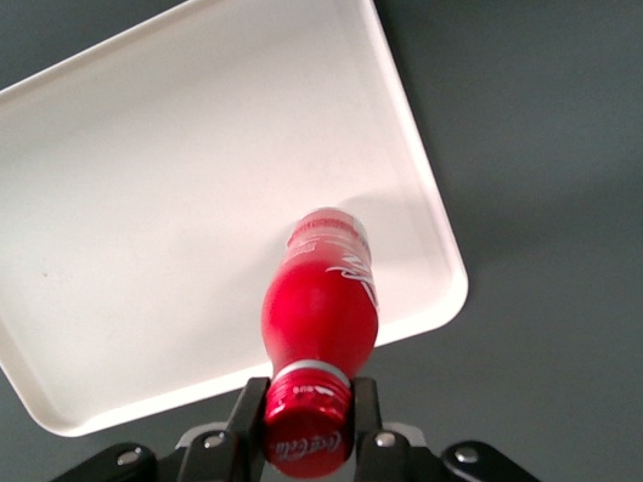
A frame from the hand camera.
From the camera, how far is the bottle at (x=320, y=311)? approximately 16.6 cm
From the camera, how far is the surface at (x=289, y=448)? approximately 12.5 cm
From the camera, how far is the pale pinkish-cream tray at (x=123, y=194)? approximately 33.1 cm
From the camera, how far is the surface at (x=348, y=89)? approximately 29.6 cm
From the camera, how far is the surface at (x=384, y=120)? approximately 29.9 cm
From the camera, how far is the surface at (x=249, y=170)? approximately 31.6 cm
Does the surface at (x=264, y=362) lie farther from the camera than the surface at (x=338, y=346)? (yes/no) yes
Can you tell how far the surface at (x=5, y=179) is from the camera? approximately 33.7 cm
